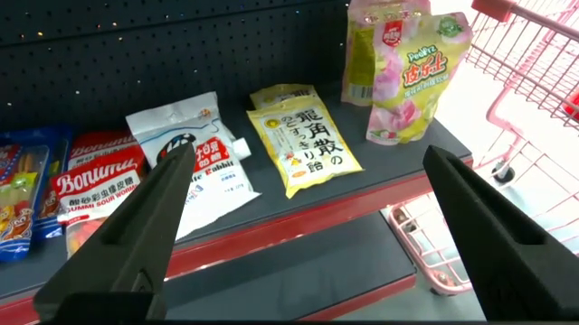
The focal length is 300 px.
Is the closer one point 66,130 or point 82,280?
point 82,280

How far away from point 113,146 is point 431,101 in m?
0.529

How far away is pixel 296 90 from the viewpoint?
1.951 ft

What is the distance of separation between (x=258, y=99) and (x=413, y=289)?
665mm

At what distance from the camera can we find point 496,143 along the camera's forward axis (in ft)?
3.371

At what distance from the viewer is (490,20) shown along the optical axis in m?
0.478

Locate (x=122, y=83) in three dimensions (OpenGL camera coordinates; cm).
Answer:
(-27.7, 14.4, -50.3)

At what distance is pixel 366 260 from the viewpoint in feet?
2.602

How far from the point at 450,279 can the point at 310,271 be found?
0.362 m

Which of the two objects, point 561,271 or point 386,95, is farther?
point 386,95

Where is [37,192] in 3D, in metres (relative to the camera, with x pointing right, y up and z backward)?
(-0.348, -0.034, -0.417)

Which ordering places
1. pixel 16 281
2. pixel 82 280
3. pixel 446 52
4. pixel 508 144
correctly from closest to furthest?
1. pixel 82 280
2. pixel 16 281
3. pixel 446 52
4. pixel 508 144

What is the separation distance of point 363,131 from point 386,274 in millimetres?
428

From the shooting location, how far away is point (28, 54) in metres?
0.427

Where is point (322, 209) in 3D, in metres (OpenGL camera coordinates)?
(0.054, -0.063, -0.448)

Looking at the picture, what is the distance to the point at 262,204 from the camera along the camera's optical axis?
43.8 cm

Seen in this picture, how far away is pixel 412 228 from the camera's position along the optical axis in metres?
0.868

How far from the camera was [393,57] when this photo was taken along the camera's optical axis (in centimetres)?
42.5

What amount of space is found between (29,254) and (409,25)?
59.8 centimetres

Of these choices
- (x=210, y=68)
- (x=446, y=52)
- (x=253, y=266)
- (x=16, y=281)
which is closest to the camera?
(x=16, y=281)

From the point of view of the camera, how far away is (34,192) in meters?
0.416

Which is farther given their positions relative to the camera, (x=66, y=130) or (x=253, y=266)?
(x=253, y=266)

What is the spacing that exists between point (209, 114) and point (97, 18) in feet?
0.663
